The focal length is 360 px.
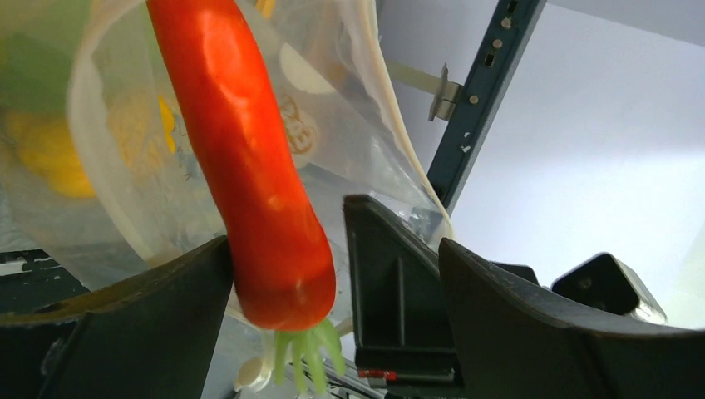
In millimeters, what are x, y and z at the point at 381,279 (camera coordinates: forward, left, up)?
(176, -15, -38)

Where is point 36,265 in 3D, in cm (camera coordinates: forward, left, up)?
(27.2, 24.1, -4.9)

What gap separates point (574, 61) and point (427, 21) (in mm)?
344

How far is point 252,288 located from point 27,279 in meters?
0.25

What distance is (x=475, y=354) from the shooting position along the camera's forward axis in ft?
0.34

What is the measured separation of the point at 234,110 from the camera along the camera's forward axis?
0.11m

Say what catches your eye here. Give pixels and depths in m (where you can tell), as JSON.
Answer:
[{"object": "orange carrot", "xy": [248, 166], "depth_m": 0.115}, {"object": "clear zip-top bag", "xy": [133, 150]}]

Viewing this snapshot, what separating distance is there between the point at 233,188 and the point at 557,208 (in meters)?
0.86

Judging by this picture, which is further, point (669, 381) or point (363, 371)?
point (363, 371)

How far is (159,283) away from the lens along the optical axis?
3.61 inches

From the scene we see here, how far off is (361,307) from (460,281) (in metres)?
0.08

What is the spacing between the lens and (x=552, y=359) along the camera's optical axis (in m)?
0.07

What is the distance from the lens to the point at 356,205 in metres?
0.16

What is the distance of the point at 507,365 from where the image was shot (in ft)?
0.27

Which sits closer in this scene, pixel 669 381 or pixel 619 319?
pixel 669 381

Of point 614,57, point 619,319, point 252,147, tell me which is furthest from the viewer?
point 614,57

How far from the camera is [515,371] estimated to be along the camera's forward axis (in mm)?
79

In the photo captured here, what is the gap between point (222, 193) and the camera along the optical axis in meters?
0.12
